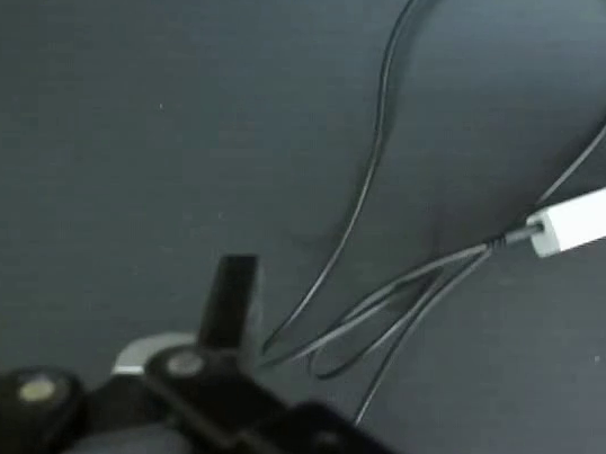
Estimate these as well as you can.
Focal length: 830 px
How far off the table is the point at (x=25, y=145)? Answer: 0.0 centimetres
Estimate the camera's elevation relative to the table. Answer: 47.8 centimetres
